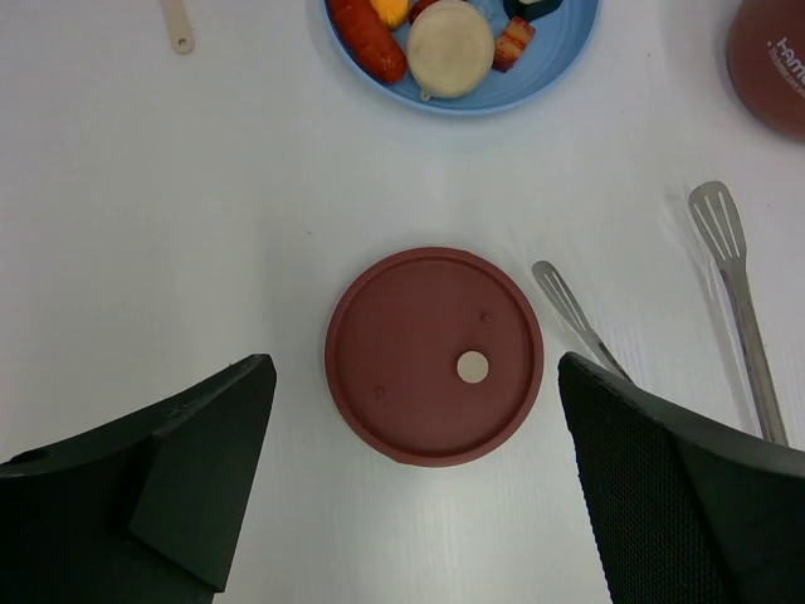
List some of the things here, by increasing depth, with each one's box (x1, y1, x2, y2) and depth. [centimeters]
1. brown round lid: [727, 0, 805, 140]; 31.4 cm
2. cream round toy food: [406, 0, 494, 101]; 31.7 cm
3. beige round disc: [457, 351, 489, 384]; 32.6 cm
4. red toy sausage: [328, 0, 408, 83]; 33.0 cm
5. brown round lid: [325, 248, 543, 467]; 33.4 cm
6. toy bacon piece: [493, 16, 536, 72]; 34.2 cm
7. gray slotted spatula: [532, 260, 633, 383]; 34.4 cm
8. gray slotted spatula: [689, 181, 787, 445]; 35.1 cm
9. blue plate: [322, 0, 600, 116]; 35.9 cm
10. beige utensil handle: [161, 0, 195, 54]; 36.0 cm

